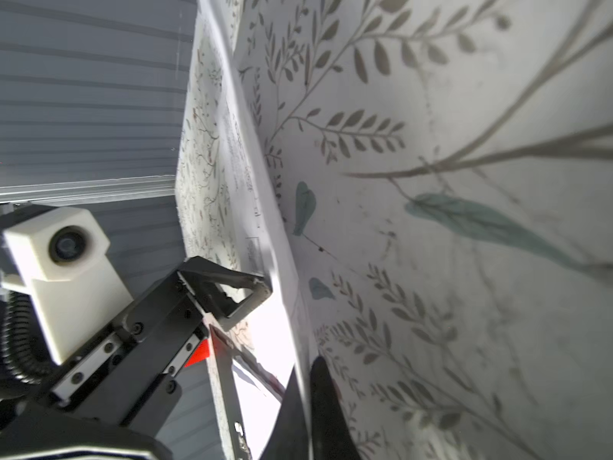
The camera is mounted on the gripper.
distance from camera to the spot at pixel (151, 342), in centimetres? around 19.1 cm
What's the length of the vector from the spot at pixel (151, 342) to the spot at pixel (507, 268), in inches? around 8.5 in
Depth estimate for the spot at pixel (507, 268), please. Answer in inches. around 2.2 in
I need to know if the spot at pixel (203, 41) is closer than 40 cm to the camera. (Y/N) Y
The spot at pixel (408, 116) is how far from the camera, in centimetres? around 7.0 cm
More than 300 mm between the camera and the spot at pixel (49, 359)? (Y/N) N
